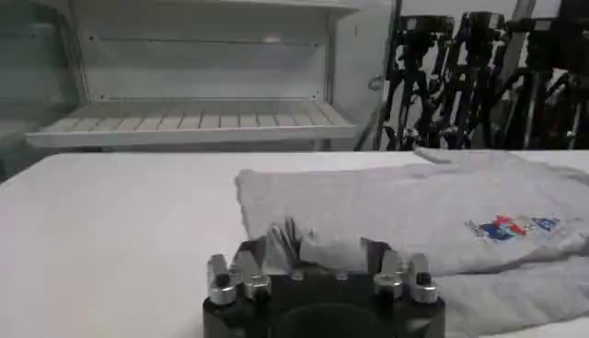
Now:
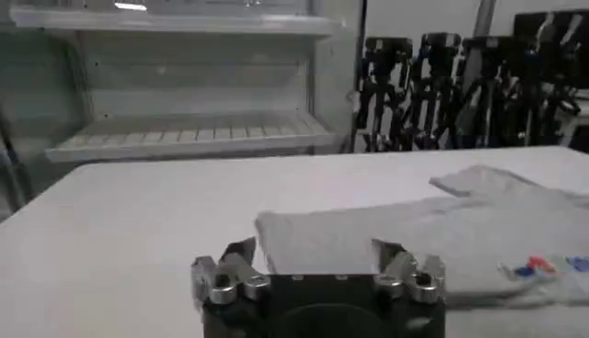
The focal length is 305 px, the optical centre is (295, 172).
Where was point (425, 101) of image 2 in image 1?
[459, 92]
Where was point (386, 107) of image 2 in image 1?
[415, 98]
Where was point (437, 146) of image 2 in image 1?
[468, 144]
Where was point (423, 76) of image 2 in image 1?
[459, 63]
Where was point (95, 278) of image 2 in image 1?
out of view
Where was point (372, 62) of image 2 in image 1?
[401, 45]
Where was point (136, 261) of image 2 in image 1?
[85, 310]
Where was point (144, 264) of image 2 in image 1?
[94, 317]
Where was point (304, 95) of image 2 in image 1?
[321, 81]
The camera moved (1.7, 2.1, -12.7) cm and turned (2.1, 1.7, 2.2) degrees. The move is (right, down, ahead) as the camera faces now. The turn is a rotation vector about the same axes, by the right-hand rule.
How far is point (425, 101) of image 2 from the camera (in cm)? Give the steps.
In image 1: (459, 92)
Lens distortion: small
Without the rotation = (459, 92) rotated by (-2.1, -1.7, -2.2) degrees = (443, 99)
Parallax in x = 443 - 425 = 18 px
Pixels from centre = 443 - 295 = 148 px
Depth = (focal length * move right - pixels from centre * move ahead) / parallax = (305 * 1.7 - 148 * (-12.7)) / 18 = (518.5 - (-1879.6)) / 18 = 2398.1 / 18 = 133.2 cm
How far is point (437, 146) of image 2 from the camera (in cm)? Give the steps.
In image 1: (468, 144)
Lens distortion: small
Without the rotation = (468, 144) rotated by (-2.1, -1.7, -2.2) degrees = (455, 149)
Parallax in x = 455 - 437 = 18 px
Pixels from centre = 455 - 295 = 160 px
Depth = (focal length * move right - pixels from centre * move ahead) / parallax = (305 * 1.7 - 160 * (-12.7)) / 18 = (518.5 - (-2032)) / 18 = 2550.5 / 18 = 141.7 cm
